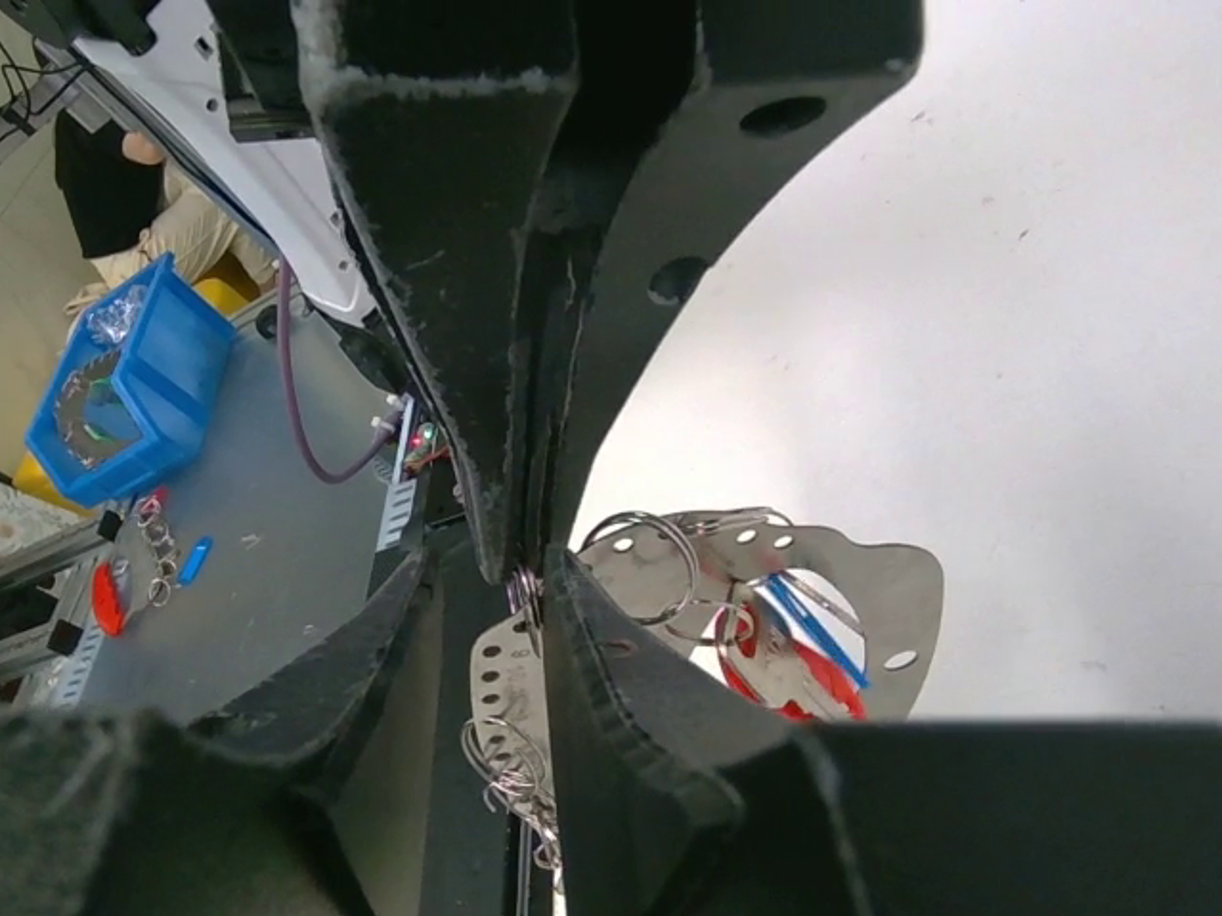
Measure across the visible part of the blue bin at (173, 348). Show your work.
Physical span ≈ 25.8 cm
Opposite edges: (85, 504), (185, 283)
Span in the image = sqrt((185 - 85)^2 + (504 - 283)^2) = 243 px
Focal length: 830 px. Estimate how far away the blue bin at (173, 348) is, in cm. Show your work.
Distance from the camera = focal length * physical span / span in the image = 830 * 25.8 / 243 = 88.1 cm
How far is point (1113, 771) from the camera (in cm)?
3.2
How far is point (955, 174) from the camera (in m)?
0.464
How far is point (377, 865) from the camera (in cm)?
7.8
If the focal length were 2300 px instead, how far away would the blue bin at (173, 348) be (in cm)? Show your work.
Distance from the camera = focal length * physical span / span in the image = 2300 * 25.8 / 243 = 244.2 cm
